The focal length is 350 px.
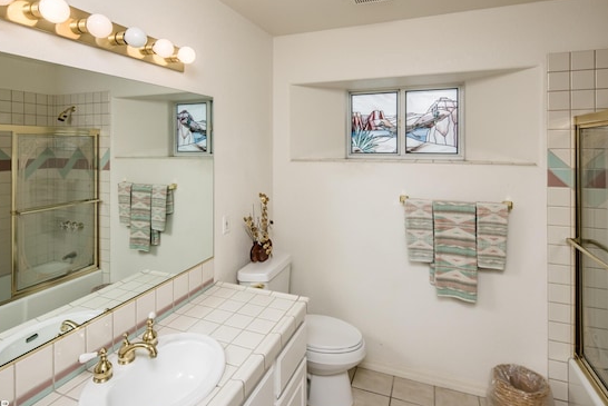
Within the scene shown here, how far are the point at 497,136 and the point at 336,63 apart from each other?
109cm

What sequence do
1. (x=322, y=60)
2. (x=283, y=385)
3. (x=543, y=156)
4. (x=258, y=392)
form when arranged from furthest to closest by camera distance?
(x=322, y=60)
(x=543, y=156)
(x=283, y=385)
(x=258, y=392)

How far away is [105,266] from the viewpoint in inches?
50.4

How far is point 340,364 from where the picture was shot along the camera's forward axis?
1949mm

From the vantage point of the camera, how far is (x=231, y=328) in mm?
1441

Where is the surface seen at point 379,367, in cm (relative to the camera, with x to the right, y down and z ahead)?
(50, 110, 243)

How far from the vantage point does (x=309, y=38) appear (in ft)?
7.74

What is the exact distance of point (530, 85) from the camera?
6.53ft

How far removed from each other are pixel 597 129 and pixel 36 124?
2.35 metres

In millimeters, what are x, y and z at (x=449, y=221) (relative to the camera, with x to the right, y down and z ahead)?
(853, 109, 2132)

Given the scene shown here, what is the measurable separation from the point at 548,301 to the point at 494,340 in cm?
37

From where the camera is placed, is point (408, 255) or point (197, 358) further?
point (408, 255)

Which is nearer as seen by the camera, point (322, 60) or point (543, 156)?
point (543, 156)

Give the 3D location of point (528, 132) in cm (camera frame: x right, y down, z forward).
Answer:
(125, -40, 202)

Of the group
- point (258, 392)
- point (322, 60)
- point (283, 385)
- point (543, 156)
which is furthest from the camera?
point (322, 60)

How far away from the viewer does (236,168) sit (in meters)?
2.08

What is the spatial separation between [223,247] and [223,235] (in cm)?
7

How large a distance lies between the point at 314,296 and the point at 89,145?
1809 mm

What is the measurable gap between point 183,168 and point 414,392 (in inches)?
75.6

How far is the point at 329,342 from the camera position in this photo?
2.02m

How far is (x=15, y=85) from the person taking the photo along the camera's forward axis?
94 centimetres

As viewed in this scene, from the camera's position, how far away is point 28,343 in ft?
3.28
